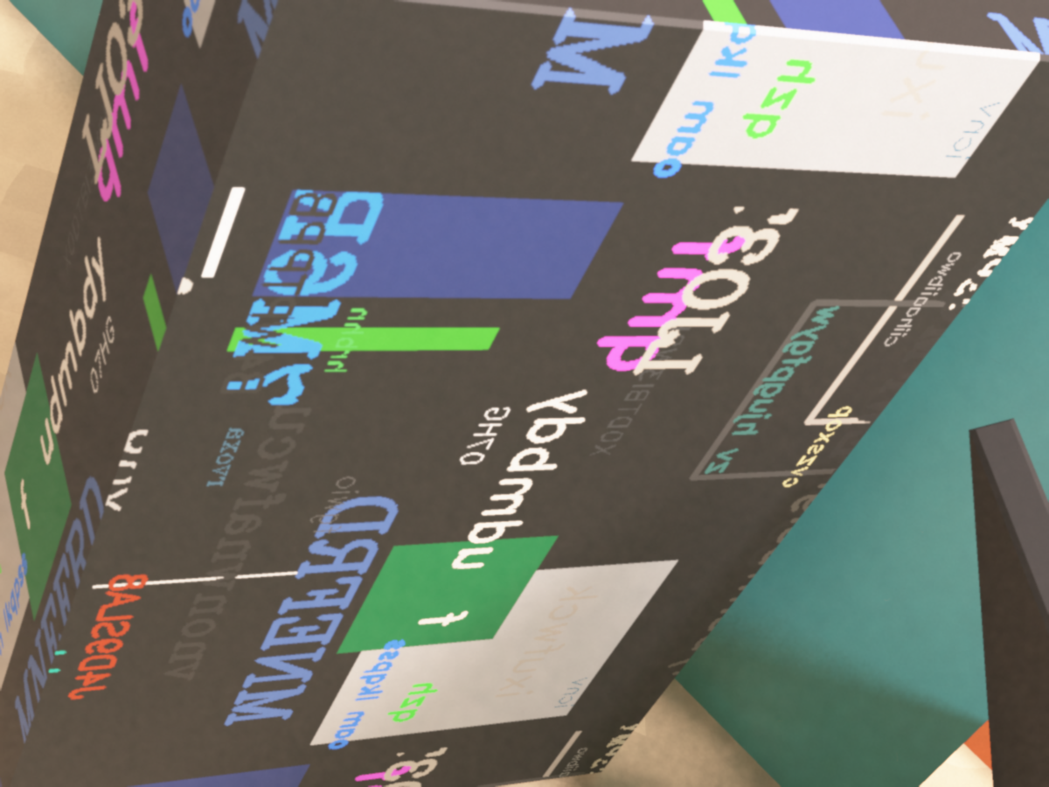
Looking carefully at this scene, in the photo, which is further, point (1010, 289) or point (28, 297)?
point (1010, 289)

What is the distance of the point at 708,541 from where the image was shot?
0.374m

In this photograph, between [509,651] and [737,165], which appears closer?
[737,165]

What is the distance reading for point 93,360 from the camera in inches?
11.86

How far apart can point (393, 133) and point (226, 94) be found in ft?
0.077

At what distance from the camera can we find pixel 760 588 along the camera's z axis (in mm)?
448

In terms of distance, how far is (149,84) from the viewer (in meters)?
0.272

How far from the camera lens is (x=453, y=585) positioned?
35.4 cm

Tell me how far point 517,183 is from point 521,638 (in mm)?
140

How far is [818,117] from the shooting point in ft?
0.910

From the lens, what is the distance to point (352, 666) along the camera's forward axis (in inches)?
14.42

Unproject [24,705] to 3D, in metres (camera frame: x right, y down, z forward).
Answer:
(-0.095, 0.059, 0.347)

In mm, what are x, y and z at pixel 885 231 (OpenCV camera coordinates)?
(61, -27, 307)

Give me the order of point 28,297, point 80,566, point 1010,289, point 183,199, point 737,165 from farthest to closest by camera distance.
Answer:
point 1010,289 > point 28,297 > point 80,566 > point 737,165 > point 183,199

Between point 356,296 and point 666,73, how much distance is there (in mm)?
57

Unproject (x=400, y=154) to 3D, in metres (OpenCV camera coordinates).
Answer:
(-0.017, -0.033, 0.254)

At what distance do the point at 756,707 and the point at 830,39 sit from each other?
23.9 centimetres

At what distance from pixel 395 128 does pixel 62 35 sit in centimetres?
32.9

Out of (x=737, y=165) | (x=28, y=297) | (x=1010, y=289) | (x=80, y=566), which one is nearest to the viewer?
(x=737, y=165)

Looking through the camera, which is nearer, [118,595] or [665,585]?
[118,595]

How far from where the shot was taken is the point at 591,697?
41.4 centimetres

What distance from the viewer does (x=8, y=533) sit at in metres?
0.357

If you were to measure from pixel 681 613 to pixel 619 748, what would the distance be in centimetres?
6.1
